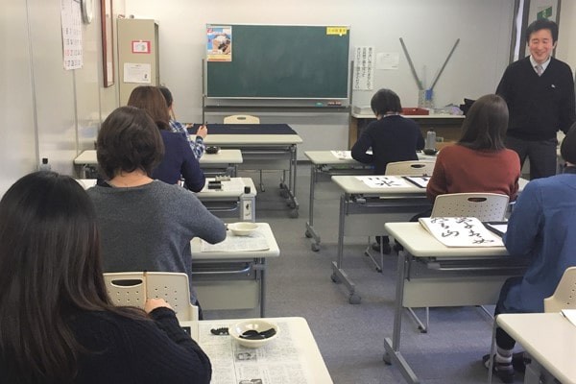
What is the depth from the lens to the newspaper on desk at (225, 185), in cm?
361.9
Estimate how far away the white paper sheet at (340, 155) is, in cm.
470.3
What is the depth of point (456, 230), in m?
2.600
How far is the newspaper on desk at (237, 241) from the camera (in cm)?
244.8
